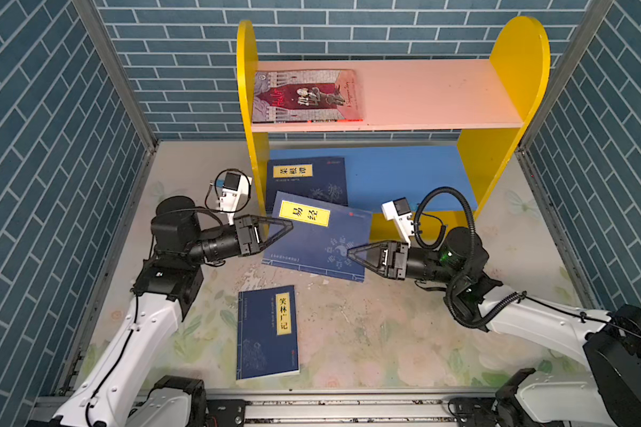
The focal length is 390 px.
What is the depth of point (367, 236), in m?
0.731
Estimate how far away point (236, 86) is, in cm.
64.1
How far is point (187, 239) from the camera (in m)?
0.602
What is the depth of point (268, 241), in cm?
67.6
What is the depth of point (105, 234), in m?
1.038
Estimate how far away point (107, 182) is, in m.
1.042
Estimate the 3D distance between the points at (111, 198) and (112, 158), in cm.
11.2
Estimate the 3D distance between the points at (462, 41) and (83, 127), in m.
0.977
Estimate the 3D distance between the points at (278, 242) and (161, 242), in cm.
19.8
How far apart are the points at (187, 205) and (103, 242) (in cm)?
56.7
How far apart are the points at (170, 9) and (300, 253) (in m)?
0.684
